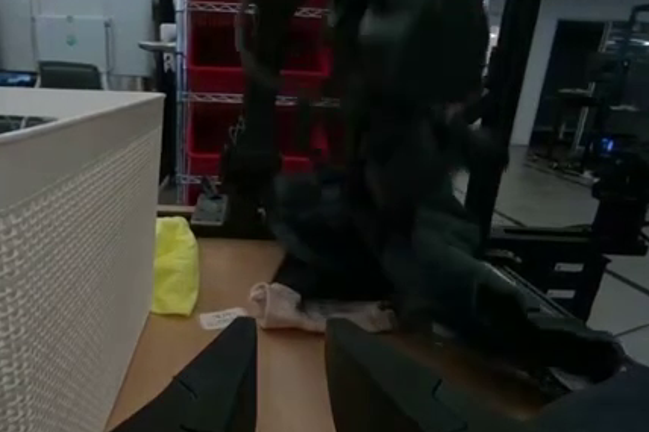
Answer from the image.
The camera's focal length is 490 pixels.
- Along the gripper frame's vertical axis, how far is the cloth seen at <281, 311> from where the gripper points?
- Down: 17.4 cm.
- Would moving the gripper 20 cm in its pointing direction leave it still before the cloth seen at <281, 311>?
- Yes.
